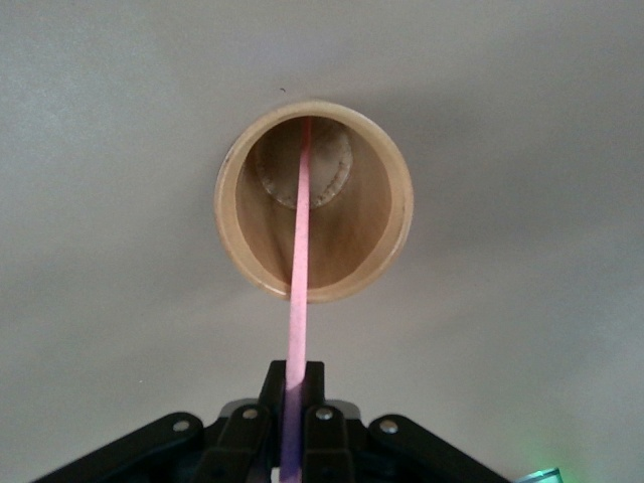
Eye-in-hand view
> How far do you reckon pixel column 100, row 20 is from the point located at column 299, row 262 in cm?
18.8
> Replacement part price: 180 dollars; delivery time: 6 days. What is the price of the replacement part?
180 dollars
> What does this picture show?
A black robot gripper holds a thin pink strip that reaches into a round, tan, wooden-looking cup on a plain grey surface.
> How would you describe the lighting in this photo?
Dim and soft
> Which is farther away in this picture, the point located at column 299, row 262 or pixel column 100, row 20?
pixel column 100, row 20
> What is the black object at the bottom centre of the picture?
A gripper
